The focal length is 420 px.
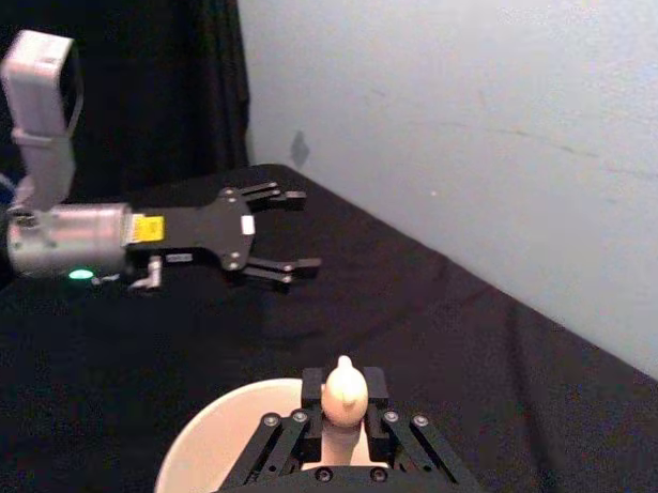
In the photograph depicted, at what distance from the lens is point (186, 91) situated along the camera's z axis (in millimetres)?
860

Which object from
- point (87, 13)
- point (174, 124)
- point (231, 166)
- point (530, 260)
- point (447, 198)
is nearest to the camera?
point (530, 260)

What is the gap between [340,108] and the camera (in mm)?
649

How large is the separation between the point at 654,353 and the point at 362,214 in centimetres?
39.2

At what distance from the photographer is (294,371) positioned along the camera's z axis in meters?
0.378

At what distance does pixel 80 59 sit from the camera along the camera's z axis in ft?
2.443

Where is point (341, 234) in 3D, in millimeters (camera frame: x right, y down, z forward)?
(18, -17, 599)

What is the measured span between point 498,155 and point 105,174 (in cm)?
74.2

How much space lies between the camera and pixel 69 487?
28.2cm

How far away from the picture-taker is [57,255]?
0.294 metres

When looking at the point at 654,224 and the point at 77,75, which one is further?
the point at 654,224

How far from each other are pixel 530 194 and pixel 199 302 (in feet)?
1.211

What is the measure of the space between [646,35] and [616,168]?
0.101 metres

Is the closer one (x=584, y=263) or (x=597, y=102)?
(x=597, y=102)

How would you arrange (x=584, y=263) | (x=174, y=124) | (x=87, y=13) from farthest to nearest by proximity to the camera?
1. (x=174, y=124)
2. (x=87, y=13)
3. (x=584, y=263)

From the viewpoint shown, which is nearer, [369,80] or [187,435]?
[187,435]

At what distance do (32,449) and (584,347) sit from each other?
479 millimetres

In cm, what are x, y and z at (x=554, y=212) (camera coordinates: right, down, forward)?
(22.3, -3.4, 41.8)

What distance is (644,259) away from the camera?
36.3 centimetres

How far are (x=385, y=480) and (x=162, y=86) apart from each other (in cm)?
89.3

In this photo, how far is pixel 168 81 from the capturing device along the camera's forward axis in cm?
83.4

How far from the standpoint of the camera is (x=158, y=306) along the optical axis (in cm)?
45.6

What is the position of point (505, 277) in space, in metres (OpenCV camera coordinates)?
(0.204, 0.036, 0.488)
